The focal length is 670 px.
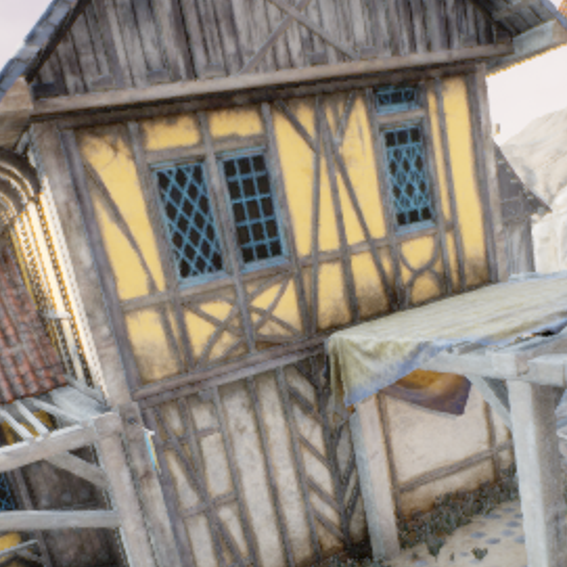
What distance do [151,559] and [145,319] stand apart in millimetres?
2784

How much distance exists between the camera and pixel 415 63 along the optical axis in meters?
8.77

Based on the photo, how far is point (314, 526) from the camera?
27.2 feet

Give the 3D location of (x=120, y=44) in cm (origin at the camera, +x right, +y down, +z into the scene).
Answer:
(-162, -224, 714)

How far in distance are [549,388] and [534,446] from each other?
0.52 m

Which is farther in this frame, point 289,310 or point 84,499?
point 84,499

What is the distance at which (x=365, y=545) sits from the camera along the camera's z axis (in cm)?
863

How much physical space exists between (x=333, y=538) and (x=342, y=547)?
192 mm

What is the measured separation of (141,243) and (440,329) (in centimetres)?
328

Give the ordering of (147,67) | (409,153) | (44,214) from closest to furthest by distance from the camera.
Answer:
(147,67) → (44,214) → (409,153)

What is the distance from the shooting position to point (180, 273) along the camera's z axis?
7585 millimetres

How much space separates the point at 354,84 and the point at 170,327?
367cm

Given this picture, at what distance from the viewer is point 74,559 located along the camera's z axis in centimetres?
930

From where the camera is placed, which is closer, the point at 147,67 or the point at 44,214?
the point at 147,67

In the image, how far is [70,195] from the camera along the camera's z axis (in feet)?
23.2

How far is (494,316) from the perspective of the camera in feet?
23.0

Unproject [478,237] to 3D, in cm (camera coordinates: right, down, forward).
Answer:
(265, -54, 963)

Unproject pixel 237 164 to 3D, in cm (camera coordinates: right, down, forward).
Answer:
(-53, -126, 796)

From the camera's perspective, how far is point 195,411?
7.62m

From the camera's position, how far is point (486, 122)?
975 cm

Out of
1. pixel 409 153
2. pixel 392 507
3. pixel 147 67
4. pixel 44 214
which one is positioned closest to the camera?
pixel 147 67

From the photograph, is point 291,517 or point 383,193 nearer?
point 291,517

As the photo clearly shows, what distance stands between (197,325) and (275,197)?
176cm
